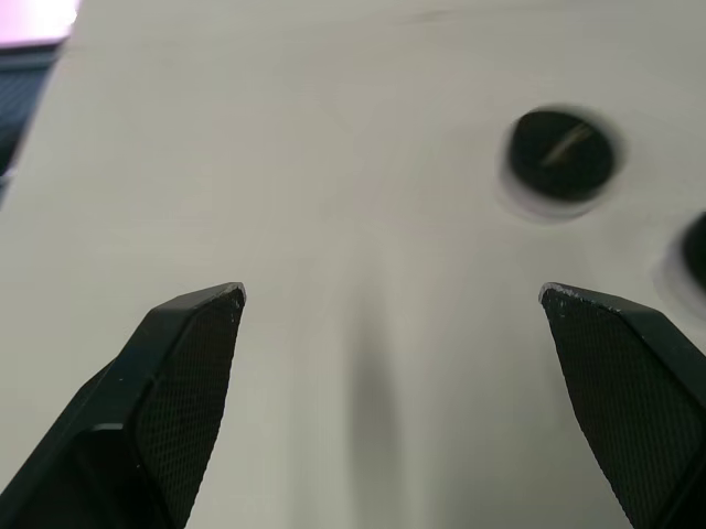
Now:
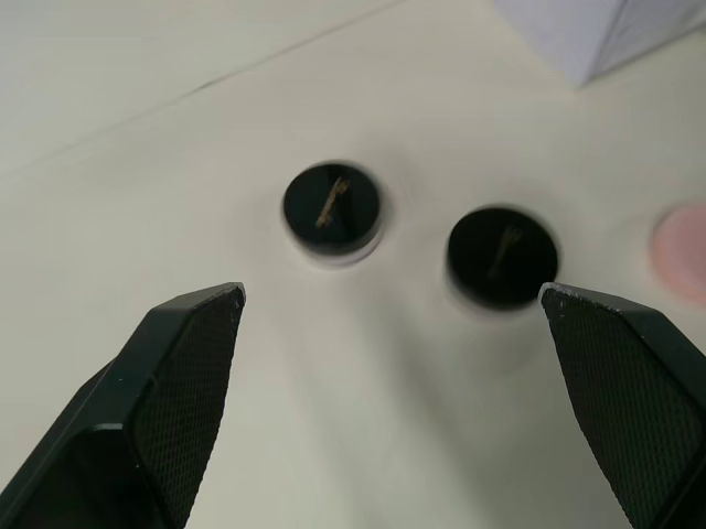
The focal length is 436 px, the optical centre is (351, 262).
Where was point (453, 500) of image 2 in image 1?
hidden
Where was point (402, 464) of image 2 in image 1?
hidden
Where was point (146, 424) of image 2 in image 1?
on the gripper
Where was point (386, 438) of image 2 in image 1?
hidden
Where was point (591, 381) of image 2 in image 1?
on the gripper
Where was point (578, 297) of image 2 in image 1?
on the gripper
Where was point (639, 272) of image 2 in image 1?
out of view
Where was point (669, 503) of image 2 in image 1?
on the gripper
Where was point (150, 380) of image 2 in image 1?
on the gripper
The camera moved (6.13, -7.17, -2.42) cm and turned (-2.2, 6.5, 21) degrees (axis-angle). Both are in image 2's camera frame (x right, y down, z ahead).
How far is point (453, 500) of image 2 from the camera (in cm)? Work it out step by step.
Same point in image 1: hidden, so can't triangulate
Estimated depth: about 17.3 cm
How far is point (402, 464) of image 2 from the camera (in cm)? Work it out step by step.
Same point in image 1: hidden, so can't triangulate
Estimated depth: about 18.8 cm
